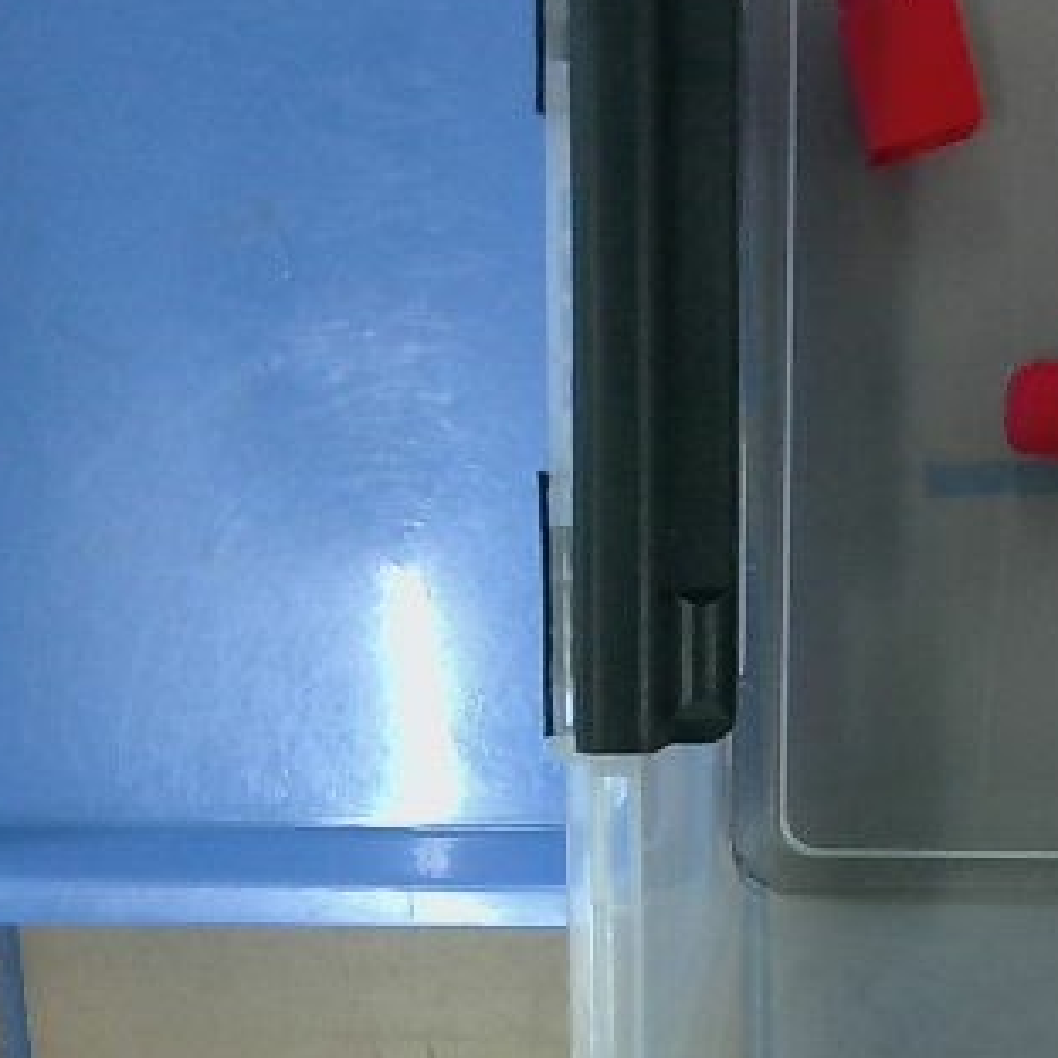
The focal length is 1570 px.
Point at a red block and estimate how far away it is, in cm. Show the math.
Pixel: (907, 52)
Endpoints: (844, 53), (959, 24)
Size in the image = √((959 − 844)² + (53 − 24)²) = 119 px
Actual size ≈ 3.1 cm
Depth = focal length × actual size / size in the image = 1570 × 3.1 / 119 = 40.9 cm
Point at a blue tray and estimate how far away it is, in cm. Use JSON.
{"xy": [154, 164], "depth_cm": 46.0}
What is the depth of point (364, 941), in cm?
50.1
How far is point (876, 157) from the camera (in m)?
0.43
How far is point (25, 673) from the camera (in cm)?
48.7
